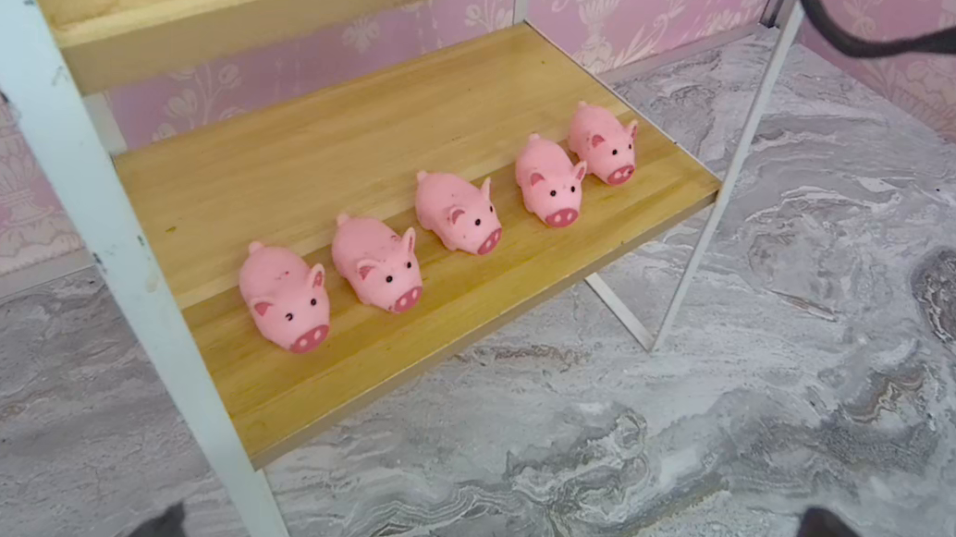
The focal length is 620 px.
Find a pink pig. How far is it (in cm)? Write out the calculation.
Pixel: (284, 293)
Endpoints: (238, 280), (328, 315)
Apparent span = √((328 − 238)² + (315 − 280)²) = 97 px
True span ≈ 4.1 cm
Depth = focal length × true span / apparent span = 620 × 4.1 / 97 = 26.2 cm
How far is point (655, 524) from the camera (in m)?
0.391
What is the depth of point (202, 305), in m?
0.285
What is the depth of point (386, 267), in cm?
27.5
